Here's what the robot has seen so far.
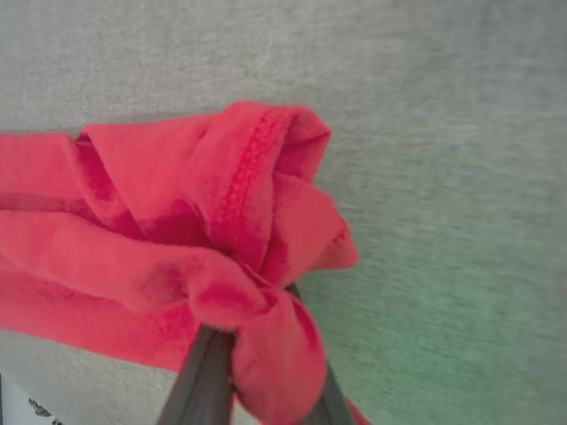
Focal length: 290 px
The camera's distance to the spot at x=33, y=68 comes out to 16.5 cm.
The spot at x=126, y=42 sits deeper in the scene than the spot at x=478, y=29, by 4.0 cm.
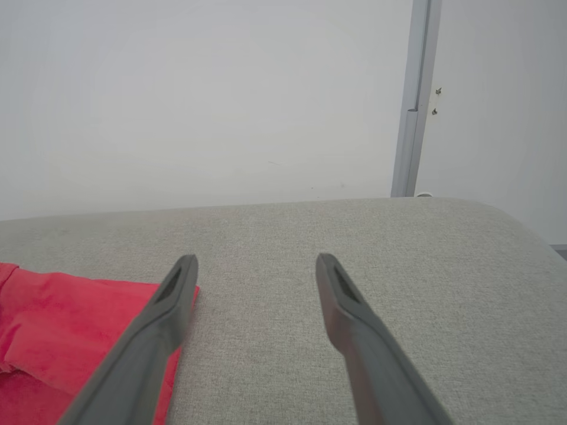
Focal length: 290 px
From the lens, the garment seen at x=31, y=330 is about 19.4 cm away.
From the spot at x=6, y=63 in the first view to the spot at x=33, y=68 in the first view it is 3.7 cm.
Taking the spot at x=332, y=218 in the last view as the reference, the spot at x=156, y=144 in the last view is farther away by 18.2 cm.
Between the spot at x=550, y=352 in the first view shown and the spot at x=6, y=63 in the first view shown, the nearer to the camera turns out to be the spot at x=550, y=352 in the first view shown.
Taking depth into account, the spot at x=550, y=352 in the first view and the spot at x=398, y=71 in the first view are 10.5 cm apart.
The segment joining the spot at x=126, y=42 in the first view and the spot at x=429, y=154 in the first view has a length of 15.1 cm.
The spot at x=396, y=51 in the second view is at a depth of 54.3 cm.
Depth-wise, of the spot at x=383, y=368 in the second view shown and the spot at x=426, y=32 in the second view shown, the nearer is the spot at x=383, y=368 in the second view shown.
